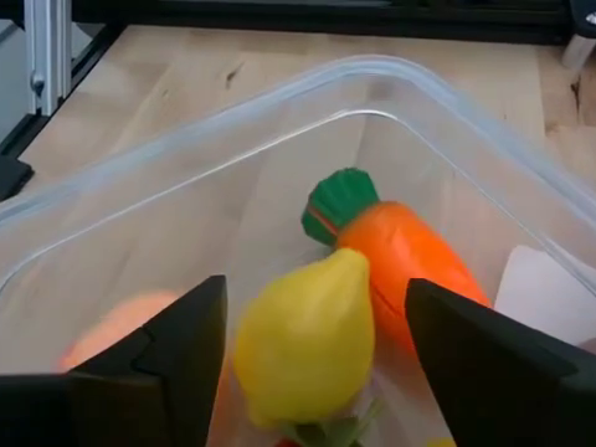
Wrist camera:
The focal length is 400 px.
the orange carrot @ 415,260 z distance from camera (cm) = 13.3
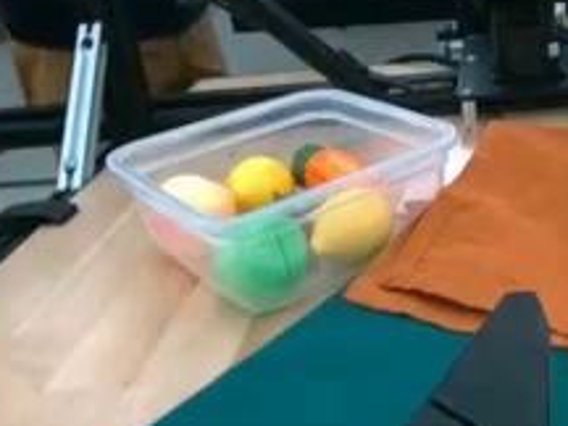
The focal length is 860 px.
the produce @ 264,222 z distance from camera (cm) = 44.6
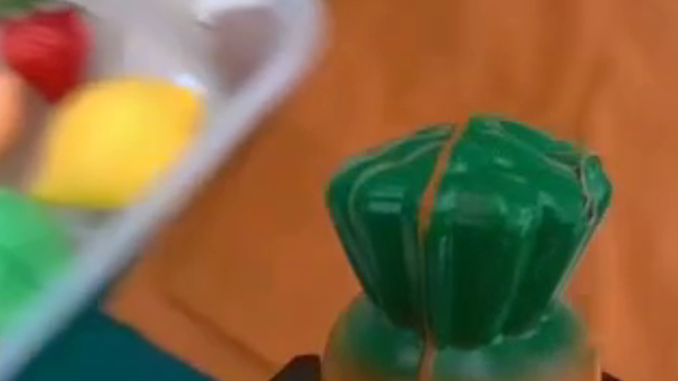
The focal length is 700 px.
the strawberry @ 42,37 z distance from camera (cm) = 24.7
